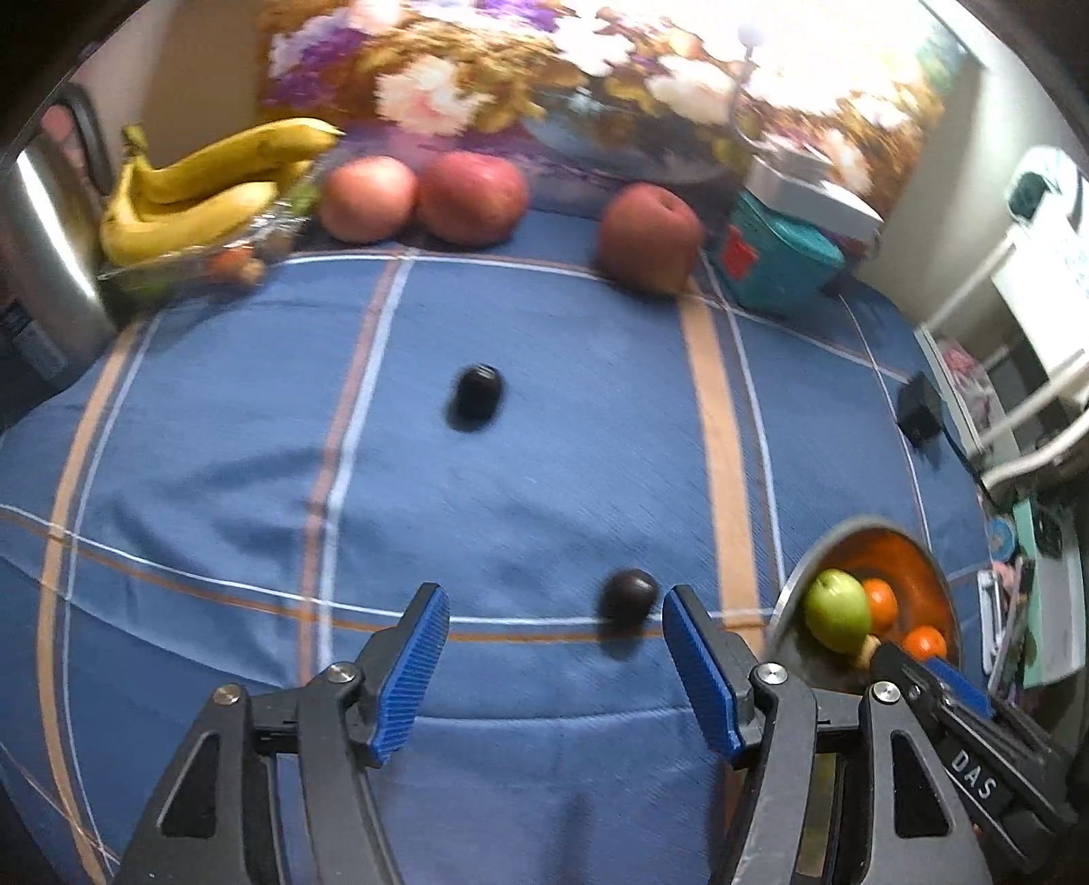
Q: If the green pear-shaped fruit seen at (837, 606) and the small dark round fruit seen at (629, 594) were both pushed leftward across the camera's view, which of the small dark round fruit seen at (629, 594) or the green pear-shaped fruit seen at (837, 606) would be in the lead?
A: the small dark round fruit
Q: For someone facing the camera, would it be right to tell them the small dark round fruit seen at (629, 594) is on their right compared to the green pear-shaped fruit seen at (837, 606)?
A: yes
Q: For a grab at the centre of this view, which way would the grab be too far relative to the round shiny metal bowl seen at (864, 545), left or right?
A: left
